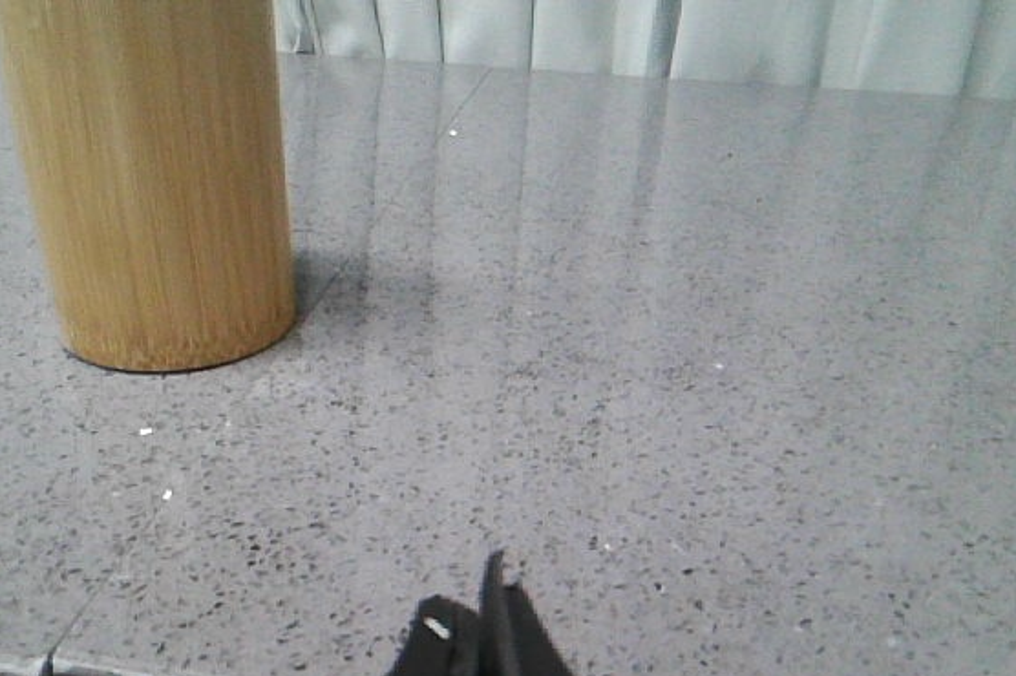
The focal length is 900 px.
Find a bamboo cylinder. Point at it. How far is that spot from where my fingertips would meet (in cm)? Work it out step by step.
Where the fingertips would meet: pixel (481, 664), depth ~ 11.7 cm
Bamboo cylinder: pixel (154, 174), depth ~ 26.0 cm
Forward = object depth - fingertip depth = 26.0 - 11.7 = 14.3 cm
Right of the fingertips ~ -9.0 cm
Down from the fingertips ~ -10.2 cm
Distance = sqrt(forward**2 + right**2 + down**2) = sqrt(14.3**2 + (-9.0)**2 + (-10.2)**2) = 19.7 cm
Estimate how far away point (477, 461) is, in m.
0.26
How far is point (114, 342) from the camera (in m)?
0.28
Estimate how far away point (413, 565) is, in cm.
21.7
